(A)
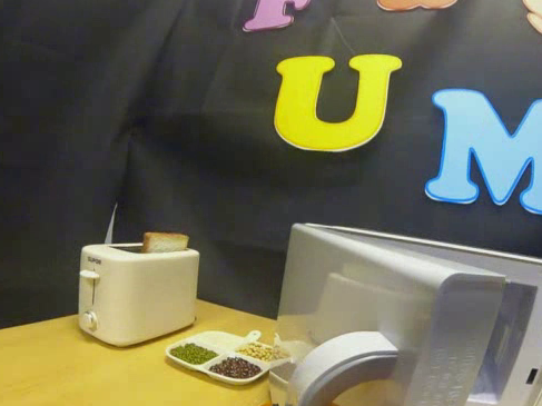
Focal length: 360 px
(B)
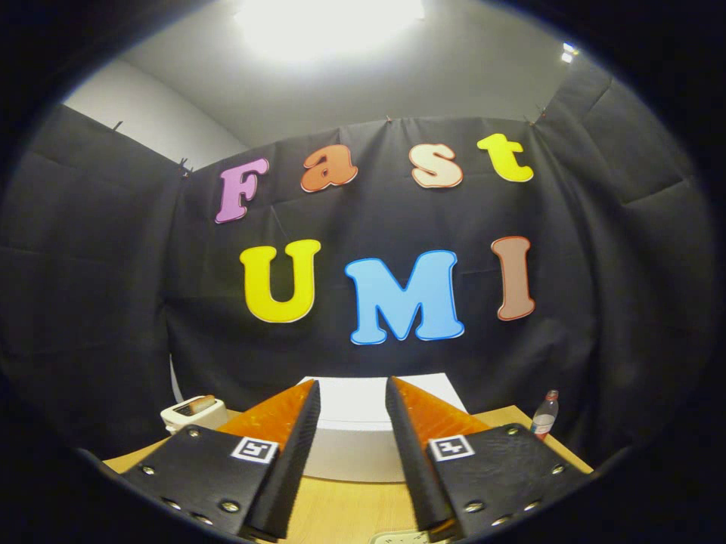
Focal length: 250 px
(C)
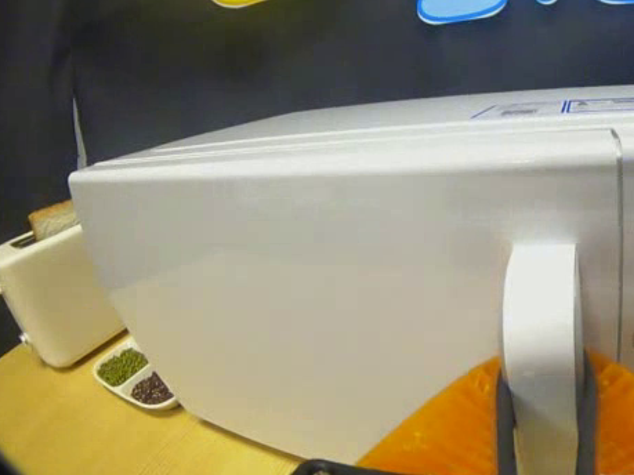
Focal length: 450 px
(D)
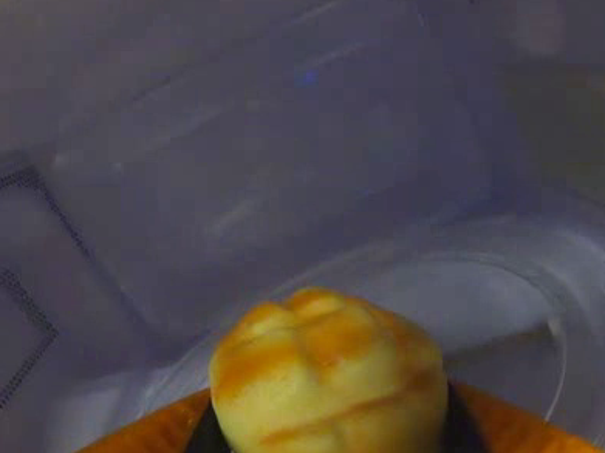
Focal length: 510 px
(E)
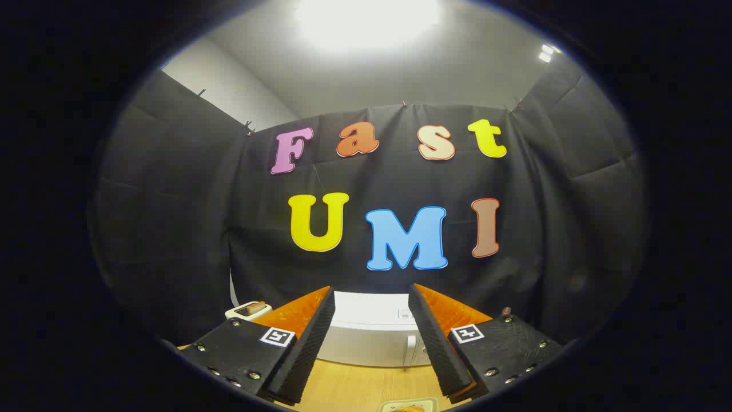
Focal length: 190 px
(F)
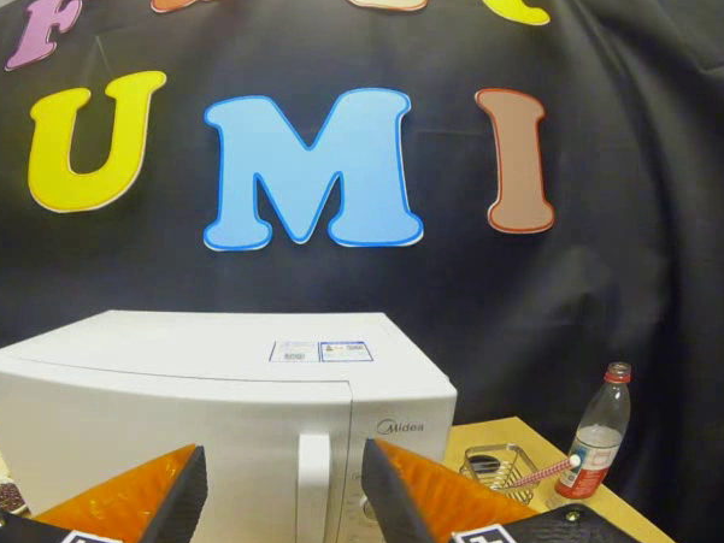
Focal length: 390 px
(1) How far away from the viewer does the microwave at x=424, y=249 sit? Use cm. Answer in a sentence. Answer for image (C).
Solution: The microwave at x=424, y=249 sits 13.1 centimeters from the camera.
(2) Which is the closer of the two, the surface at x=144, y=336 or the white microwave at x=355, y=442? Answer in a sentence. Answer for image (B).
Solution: When the surface at x=144, y=336 and the white microwave at x=355, y=442 are compared by distance to the camera, the closer is the white microwave at x=355, y=442.
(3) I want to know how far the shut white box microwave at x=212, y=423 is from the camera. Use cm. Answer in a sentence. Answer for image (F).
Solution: The shut white box microwave at x=212, y=423 sits 21.9 centimeters from the camera.
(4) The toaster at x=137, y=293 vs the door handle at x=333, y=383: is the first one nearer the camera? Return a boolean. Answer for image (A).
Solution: False
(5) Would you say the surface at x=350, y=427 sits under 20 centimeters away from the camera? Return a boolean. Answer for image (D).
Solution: True
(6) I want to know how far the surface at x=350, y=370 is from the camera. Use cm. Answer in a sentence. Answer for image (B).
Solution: The estimated depth of the surface at x=350, y=370 from the camera is 69.1 centimeters.
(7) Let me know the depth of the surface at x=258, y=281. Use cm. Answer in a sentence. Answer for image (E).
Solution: The surface at x=258, y=281 appears at a camera distance of 79.7 centimeters.
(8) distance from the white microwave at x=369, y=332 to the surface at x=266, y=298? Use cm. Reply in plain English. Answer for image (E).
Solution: Straight-line distance, the white microwave at x=369, y=332 to the surface at x=266, y=298: 69.0 centimeters.
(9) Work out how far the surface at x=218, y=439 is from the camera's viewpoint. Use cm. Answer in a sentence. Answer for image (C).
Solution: The depth of the surface at x=218, y=439 is 32.6 centimeters.
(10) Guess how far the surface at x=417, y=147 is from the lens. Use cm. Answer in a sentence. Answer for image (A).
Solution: Measured from the camera, the surface at x=417, y=147 is 69.5 centimeters away.
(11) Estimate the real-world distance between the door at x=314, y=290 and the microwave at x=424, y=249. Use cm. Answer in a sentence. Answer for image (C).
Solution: The actual distance between the door at x=314, y=290 and the microwave at x=424, y=249 is close to 4.8 centimeters.
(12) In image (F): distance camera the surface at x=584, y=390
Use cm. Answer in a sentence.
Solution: The camera sees the surface at x=584, y=390 at a depth of 66.4 centimeters.
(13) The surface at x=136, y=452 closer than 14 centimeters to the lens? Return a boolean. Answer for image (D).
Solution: True
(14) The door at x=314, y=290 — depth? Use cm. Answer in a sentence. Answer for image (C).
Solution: The z-distance from the camera to the door at x=314, y=290 is 16.2 centimeters.
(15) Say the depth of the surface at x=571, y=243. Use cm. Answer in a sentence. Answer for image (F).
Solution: The distance from the camera to the surface at x=571, y=243 is 65.3 centimeters.
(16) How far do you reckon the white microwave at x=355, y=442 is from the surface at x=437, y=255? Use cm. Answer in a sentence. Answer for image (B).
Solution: The segment joining the white microwave at x=355, y=442 and the surface at x=437, y=255 has a length of 59.0 centimeters.
